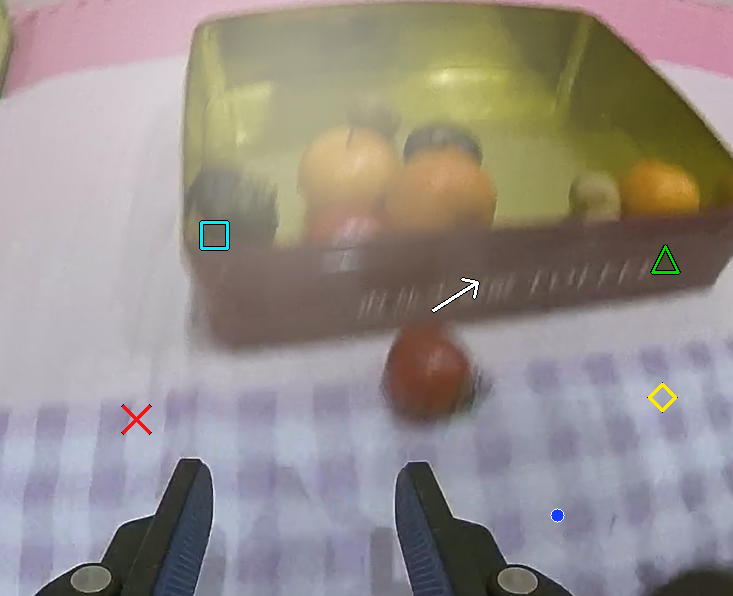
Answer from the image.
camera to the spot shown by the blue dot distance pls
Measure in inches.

6.3 in

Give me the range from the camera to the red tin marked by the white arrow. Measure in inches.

7.2 in

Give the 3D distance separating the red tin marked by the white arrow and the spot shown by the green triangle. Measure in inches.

3.3 in

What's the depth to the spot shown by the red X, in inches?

6.7 in

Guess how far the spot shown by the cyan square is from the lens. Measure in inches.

7.4 in

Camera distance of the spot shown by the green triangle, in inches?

7.7 in

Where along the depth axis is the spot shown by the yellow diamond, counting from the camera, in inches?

7.4 in

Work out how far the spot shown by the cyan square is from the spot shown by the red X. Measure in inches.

2.8 in

